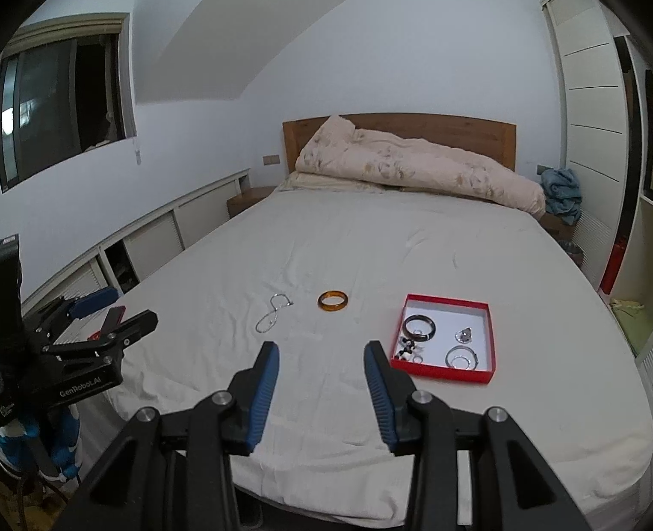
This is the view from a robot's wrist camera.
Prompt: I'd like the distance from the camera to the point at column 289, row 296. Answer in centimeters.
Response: about 69.2 centimeters

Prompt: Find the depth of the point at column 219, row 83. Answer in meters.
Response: about 1.600 meters

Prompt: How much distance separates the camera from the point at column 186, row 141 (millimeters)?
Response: about 1538 millimeters

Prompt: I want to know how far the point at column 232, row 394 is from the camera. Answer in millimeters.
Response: about 76 millimeters

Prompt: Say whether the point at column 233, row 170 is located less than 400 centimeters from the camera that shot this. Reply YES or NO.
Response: YES

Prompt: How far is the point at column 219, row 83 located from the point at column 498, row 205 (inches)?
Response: about 85.6 inches

